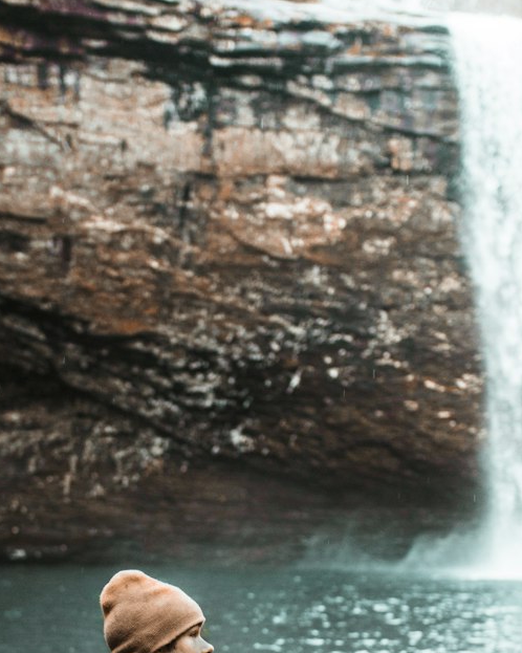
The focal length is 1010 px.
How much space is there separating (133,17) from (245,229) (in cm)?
412

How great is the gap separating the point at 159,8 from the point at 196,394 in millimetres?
7172

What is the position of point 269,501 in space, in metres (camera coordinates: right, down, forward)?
(0.20, 3.82, 21.73)

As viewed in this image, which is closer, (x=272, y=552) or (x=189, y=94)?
(x=189, y=94)

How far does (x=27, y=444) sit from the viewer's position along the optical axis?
67.2ft

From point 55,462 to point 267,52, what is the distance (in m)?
9.08

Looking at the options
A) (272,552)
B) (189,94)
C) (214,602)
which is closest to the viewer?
(214,602)

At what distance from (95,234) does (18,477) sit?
223 inches

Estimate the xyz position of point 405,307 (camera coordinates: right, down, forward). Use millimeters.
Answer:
(2757, -337, 19696)

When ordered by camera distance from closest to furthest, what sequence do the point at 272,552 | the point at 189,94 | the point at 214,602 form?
the point at 214,602
the point at 189,94
the point at 272,552

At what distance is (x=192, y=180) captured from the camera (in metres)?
18.6

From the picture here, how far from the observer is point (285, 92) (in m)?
18.8

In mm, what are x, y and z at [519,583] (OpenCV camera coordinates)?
(4462, 4442, 17333)

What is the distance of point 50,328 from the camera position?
19057 mm

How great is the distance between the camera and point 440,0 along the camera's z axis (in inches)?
1371

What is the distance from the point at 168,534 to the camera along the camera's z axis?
21.6 meters

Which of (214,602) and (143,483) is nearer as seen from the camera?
(214,602)

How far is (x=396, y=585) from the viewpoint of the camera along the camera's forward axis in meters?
17.7

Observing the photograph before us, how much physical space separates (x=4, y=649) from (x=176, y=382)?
9.78m

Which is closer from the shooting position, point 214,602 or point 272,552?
point 214,602

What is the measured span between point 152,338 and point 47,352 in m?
2.10

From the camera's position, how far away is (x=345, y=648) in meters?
10.7

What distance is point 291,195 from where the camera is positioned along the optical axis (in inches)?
747
